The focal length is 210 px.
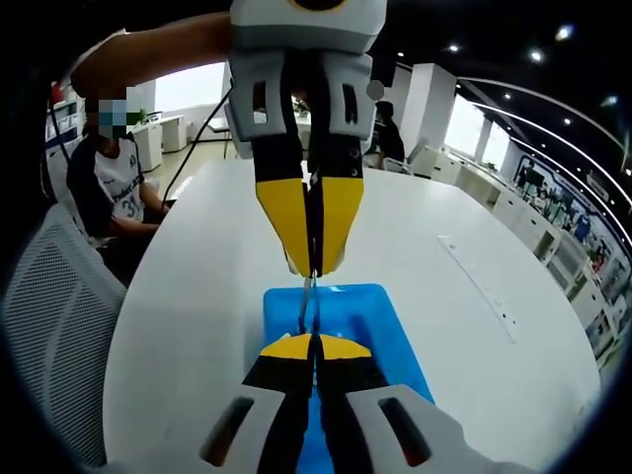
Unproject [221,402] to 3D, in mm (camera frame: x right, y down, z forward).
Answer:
(-31, 51, 46)

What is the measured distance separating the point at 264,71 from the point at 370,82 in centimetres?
5.9

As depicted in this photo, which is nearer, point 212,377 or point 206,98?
point 212,377

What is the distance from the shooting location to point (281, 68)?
80 millimetres

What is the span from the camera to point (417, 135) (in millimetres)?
3504

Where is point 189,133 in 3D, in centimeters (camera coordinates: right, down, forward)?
(-276.2, -227.9, 338.1)

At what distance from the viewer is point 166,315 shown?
0.18 metres

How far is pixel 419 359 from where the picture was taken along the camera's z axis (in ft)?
0.64

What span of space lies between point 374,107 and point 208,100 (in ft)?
15.37

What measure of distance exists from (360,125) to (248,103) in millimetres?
57

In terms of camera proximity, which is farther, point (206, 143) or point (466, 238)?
point (206, 143)

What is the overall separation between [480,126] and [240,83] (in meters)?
6.24

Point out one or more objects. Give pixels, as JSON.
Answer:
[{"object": "white T-shirt", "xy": [118, 188]}]

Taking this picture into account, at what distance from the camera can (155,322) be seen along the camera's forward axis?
17.1 cm

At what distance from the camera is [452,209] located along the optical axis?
0.60 metres

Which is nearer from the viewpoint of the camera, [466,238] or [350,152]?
[350,152]

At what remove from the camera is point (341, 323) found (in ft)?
0.73

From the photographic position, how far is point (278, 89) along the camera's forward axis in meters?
0.08
